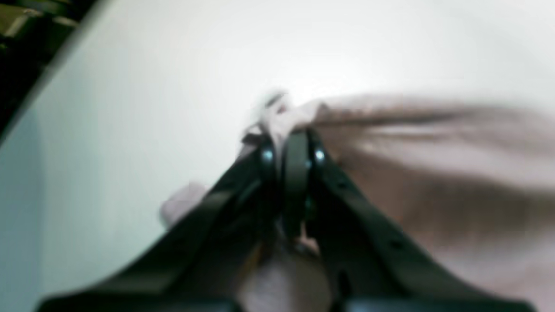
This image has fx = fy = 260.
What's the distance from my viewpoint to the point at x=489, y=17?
27.2 cm
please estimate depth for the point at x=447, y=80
24.7 cm
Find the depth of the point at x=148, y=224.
22.4 cm
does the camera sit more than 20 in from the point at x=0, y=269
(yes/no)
no
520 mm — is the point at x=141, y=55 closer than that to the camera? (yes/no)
yes
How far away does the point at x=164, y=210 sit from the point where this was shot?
22.6 cm
